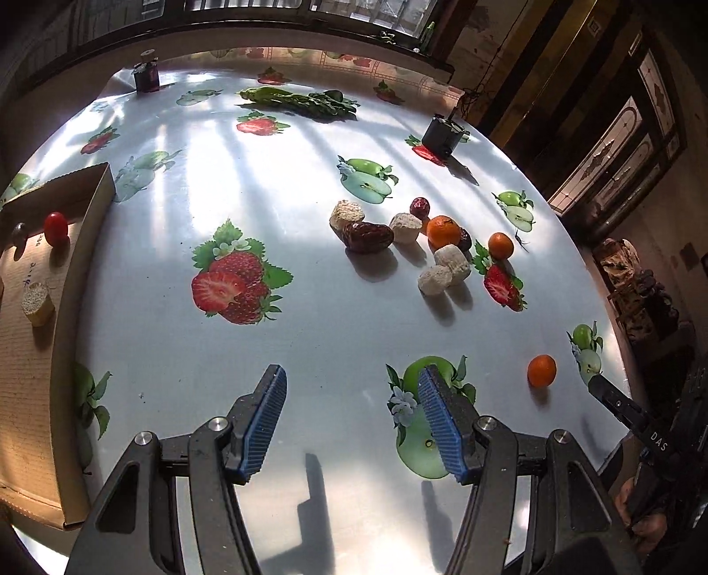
depth to point (295, 273): 8 in
point (494, 124) vs point (228, 423) farther: point (494, 124)
estimated depth of point (482, 179): 16 in
point (418, 210) distance to camera: 10 in
